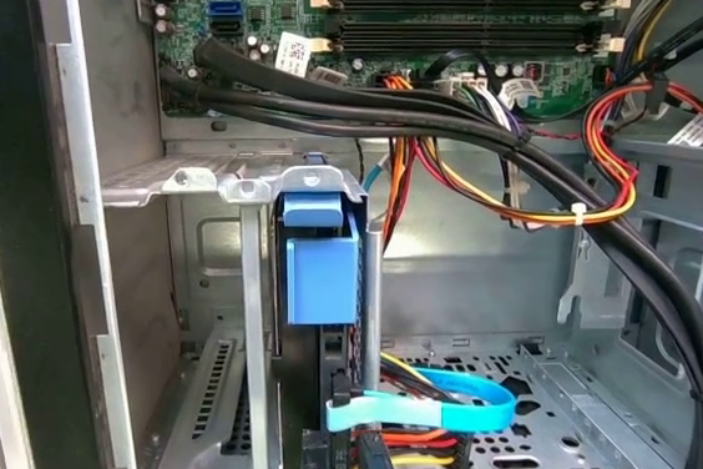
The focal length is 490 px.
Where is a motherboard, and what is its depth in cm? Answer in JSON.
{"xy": [382, 6], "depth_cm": 25.0}
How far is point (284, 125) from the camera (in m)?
0.201
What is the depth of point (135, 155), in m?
0.231
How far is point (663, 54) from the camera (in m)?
0.253
